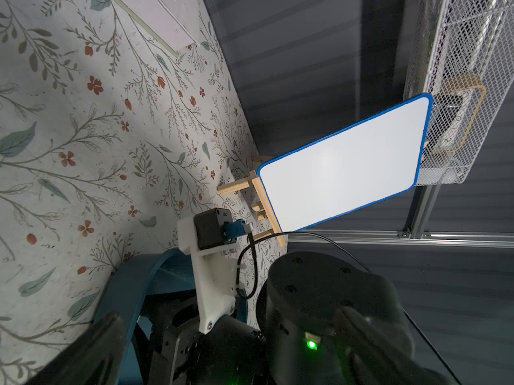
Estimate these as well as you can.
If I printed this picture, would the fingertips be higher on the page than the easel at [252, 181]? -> No.
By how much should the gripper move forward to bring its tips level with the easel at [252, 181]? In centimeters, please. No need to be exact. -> 30 cm.
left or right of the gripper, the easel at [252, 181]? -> Right.
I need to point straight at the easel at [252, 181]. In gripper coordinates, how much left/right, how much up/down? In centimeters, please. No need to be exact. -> 5 cm to the right, 7 cm down.
